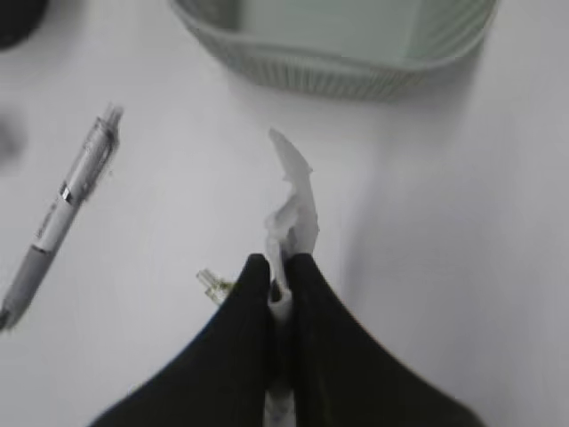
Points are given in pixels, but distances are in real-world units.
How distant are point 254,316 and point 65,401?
0.239 m

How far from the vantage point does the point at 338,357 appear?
0.073m

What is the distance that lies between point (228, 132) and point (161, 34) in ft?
0.237

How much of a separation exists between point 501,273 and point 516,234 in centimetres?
2.5

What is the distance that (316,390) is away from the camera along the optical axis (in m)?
0.065

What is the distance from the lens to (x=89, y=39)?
267 mm

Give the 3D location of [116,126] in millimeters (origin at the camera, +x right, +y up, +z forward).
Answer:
(-103, 43, 266)

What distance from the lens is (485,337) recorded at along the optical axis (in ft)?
0.869

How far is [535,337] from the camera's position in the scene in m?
0.265

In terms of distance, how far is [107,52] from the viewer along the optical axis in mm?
267

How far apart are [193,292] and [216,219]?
46 mm

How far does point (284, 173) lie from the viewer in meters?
0.264

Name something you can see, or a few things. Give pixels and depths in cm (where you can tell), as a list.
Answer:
- basket (338, 62)
- waste paper (293, 200)
- pen (67, 200): 25.9 cm

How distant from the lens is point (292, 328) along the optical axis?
10.3 centimetres

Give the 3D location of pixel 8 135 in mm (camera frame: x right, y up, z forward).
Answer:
(-169, 37, 267)
